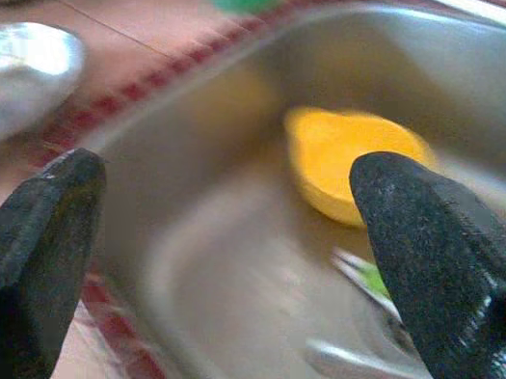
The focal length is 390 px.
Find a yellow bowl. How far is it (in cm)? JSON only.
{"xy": [327, 140], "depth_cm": 35.8}
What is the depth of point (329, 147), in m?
0.35
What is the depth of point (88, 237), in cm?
8.6
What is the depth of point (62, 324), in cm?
7.2
